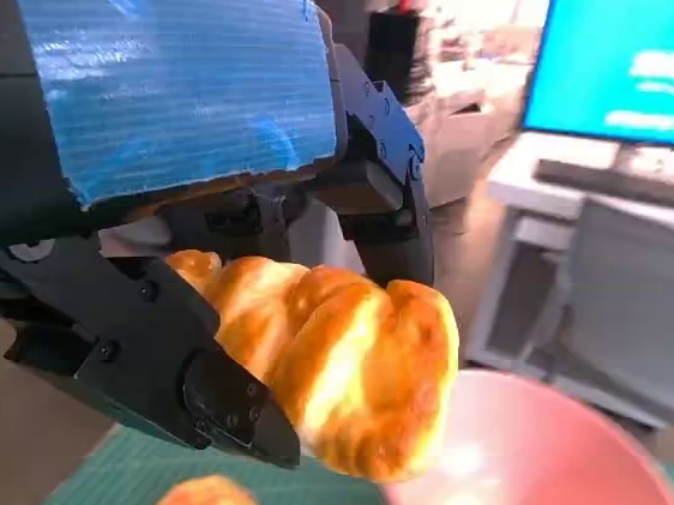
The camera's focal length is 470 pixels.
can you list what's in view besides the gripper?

A golden-brown bread in the grip, part of another bread-like piece below, a pink bowl, a green surface, and a monitor on a white desk behind.

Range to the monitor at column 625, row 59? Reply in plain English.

It's 37.3 inches away.

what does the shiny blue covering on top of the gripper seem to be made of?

plastic film or tape

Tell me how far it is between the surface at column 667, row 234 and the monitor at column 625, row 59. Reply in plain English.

Somewhere around 15.3 inches.

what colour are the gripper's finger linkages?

black

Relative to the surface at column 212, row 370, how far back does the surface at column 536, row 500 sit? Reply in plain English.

Approximately 11.7 inches.

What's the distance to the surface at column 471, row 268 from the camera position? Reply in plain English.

Roughly 87.7 inches.

